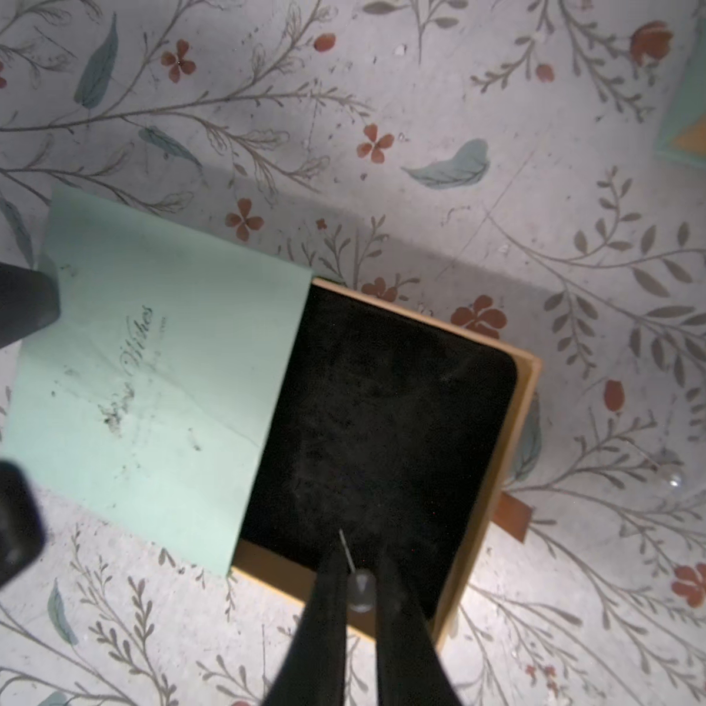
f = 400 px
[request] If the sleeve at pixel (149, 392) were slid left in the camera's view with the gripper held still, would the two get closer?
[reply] no
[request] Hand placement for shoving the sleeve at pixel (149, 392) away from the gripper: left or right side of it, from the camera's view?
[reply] right
